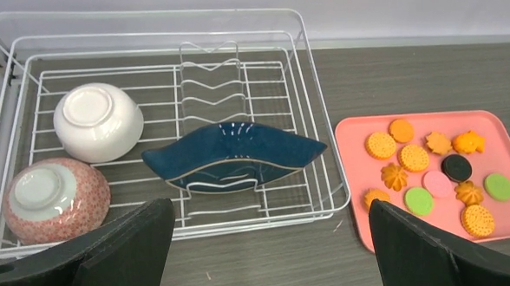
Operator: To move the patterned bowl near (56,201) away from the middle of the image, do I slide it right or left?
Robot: left
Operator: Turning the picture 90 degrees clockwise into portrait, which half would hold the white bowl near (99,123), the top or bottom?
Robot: top
